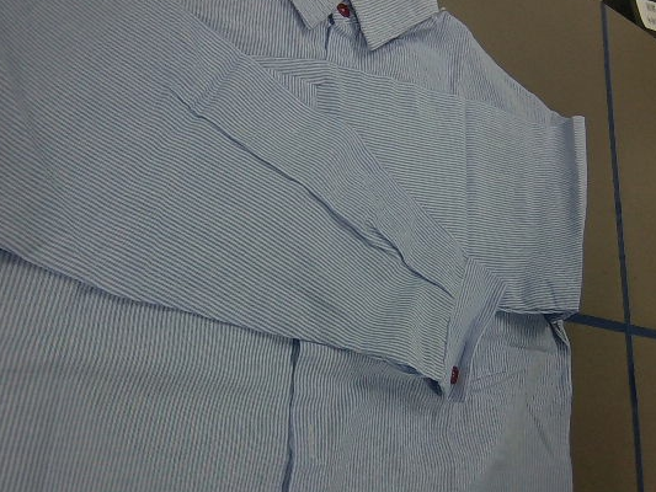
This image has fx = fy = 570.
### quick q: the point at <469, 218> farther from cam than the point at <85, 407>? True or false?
true

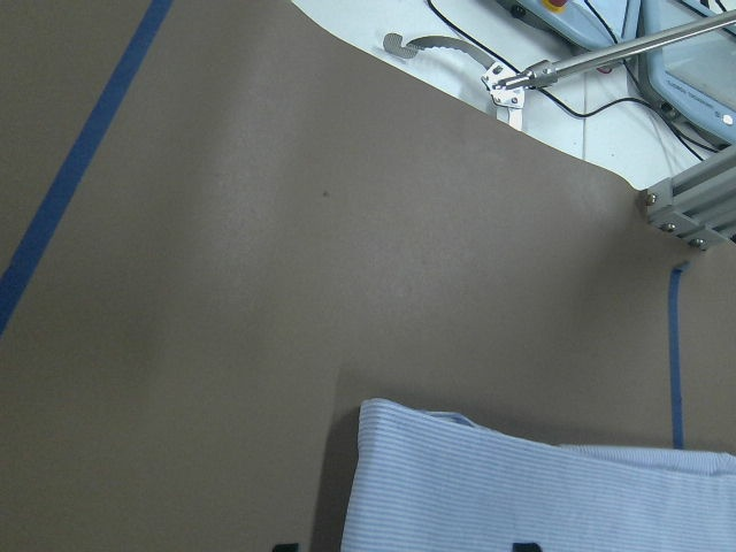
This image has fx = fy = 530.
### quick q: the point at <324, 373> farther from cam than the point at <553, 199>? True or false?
false

